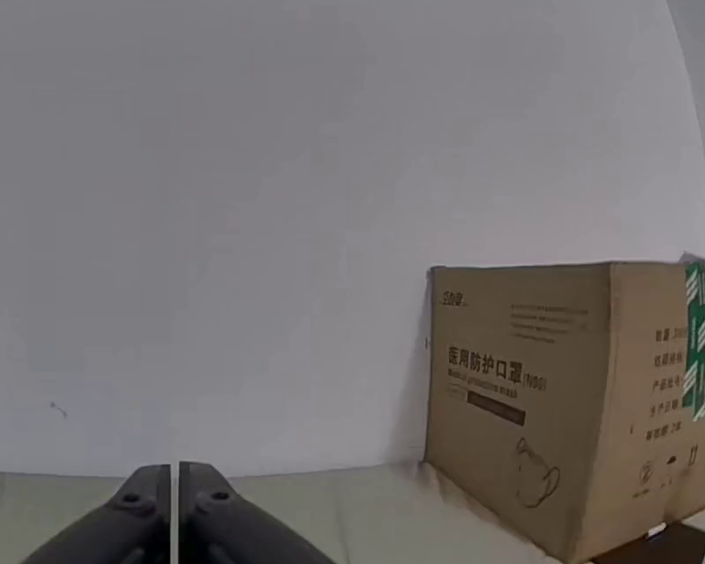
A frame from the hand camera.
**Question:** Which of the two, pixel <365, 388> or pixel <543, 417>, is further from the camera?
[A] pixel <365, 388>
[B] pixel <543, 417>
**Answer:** [A]

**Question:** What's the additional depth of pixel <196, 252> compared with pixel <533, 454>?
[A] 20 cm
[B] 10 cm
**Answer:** [A]

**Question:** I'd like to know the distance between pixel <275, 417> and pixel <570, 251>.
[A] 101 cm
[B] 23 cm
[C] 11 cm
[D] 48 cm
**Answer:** [A]

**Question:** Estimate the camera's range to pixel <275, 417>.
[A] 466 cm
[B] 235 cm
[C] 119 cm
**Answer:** [C]

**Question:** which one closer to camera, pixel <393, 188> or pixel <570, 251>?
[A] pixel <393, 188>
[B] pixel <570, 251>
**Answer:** [A]

